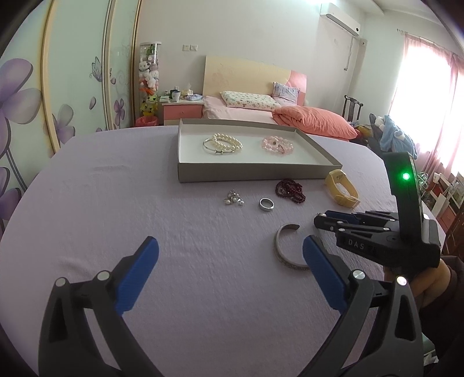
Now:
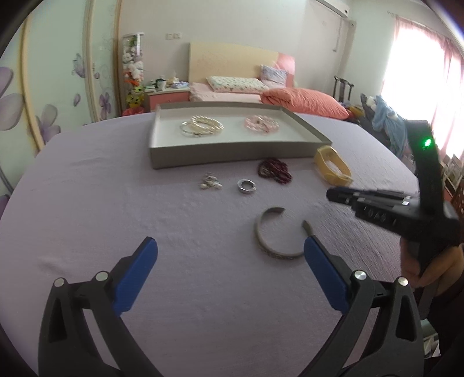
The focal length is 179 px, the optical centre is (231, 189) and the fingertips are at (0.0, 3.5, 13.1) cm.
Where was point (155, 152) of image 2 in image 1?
[182, 167]
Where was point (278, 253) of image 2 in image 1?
[294, 264]
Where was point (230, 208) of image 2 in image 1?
[252, 224]
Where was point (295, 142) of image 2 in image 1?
[309, 165]
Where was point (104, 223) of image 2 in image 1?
[132, 230]
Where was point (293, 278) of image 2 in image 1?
[305, 287]
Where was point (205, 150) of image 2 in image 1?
[230, 169]
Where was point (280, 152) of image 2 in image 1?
[295, 174]
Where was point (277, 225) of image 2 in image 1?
[292, 240]
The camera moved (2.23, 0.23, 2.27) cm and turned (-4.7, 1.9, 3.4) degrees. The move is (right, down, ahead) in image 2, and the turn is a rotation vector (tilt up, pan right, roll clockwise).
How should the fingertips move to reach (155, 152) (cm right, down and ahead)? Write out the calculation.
Match in image 1: (182, 167)
Lens distortion: too large to triangulate
Depth ≈ 21.6 cm
Right of the camera ≈ -9.9 cm
Down from the camera ≈ -4.8 cm
Offset = (right, down, depth) - fingertips = (-9.9, -4.8, 21.6) - (0.0, 3.5, 13.1) = (-9.9, -8.3, 8.5) cm
Between the fingers? no
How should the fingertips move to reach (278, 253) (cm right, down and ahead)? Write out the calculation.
Match in image 1: (294, 264)
Lens distortion: too large to triangulate
Depth ≈ 15.9 cm
Right of the camera ≈ 4.5 cm
Down from the camera ≈ 6.1 cm
Offset = (right, down, depth) - fingertips = (4.5, 6.1, 15.9) - (0.0, 3.5, 13.1) = (4.5, 2.6, 2.8) cm
Between the fingers? no
